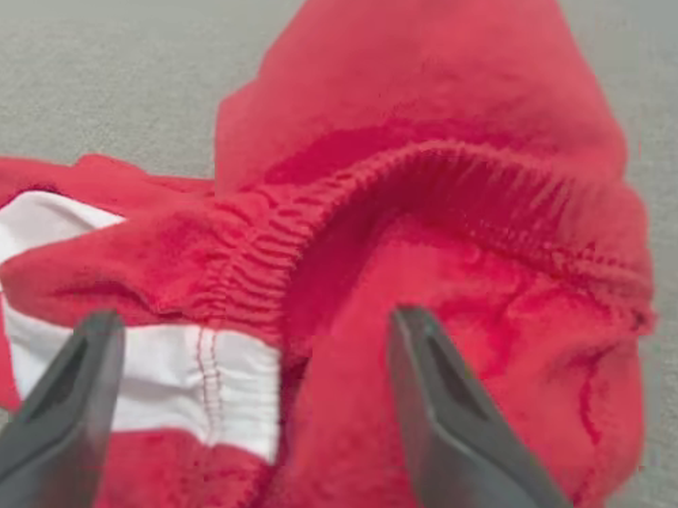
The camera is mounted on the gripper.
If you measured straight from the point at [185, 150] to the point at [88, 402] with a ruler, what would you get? 19.2 cm
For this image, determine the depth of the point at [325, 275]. 12.1 cm
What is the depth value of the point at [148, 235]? 12.4 cm
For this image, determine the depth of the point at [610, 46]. 28.1 cm
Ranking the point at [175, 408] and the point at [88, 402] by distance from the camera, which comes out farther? The point at [175, 408]
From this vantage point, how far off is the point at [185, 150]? 26.3 cm
